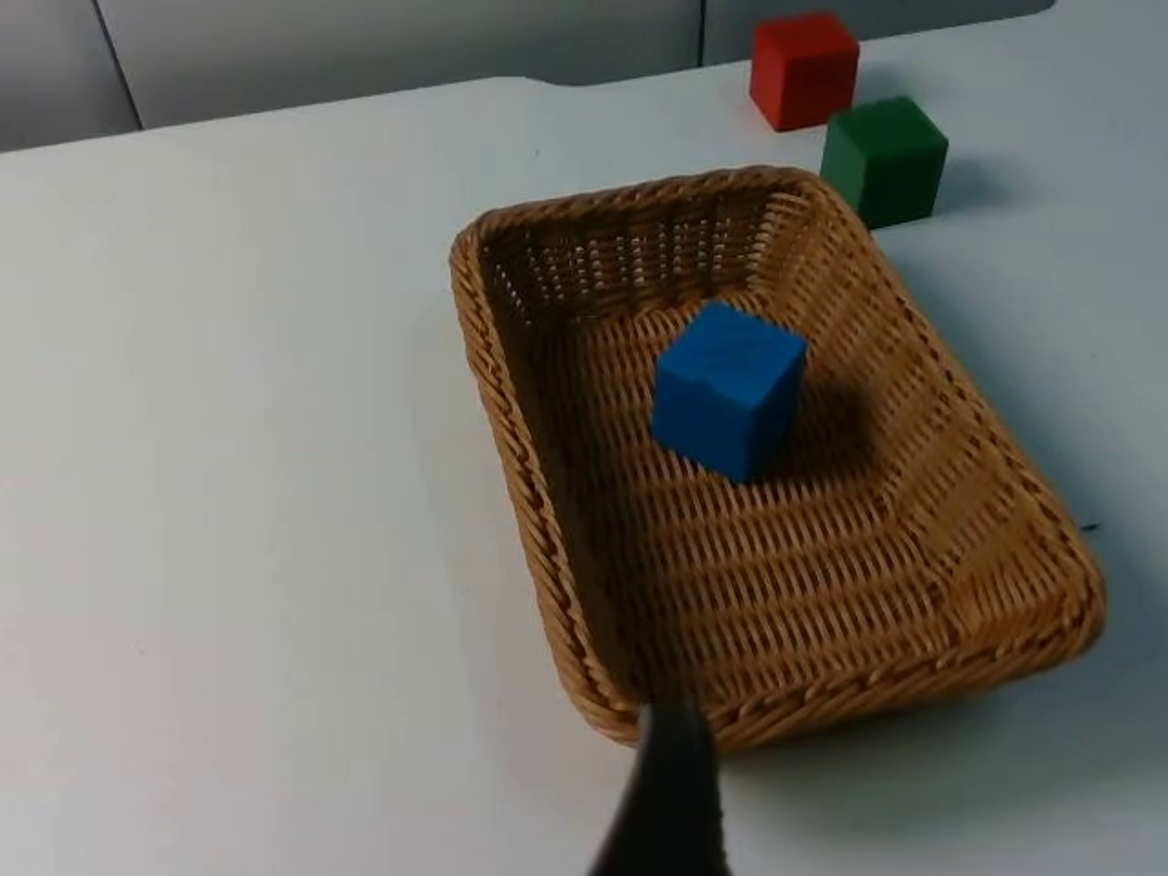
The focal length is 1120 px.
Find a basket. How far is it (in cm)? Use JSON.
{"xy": [530, 455], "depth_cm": 45.3}
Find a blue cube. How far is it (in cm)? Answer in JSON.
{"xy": [729, 389], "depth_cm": 47.4}
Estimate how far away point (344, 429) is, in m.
0.550
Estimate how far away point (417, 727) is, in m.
0.441
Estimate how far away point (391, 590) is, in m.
0.485
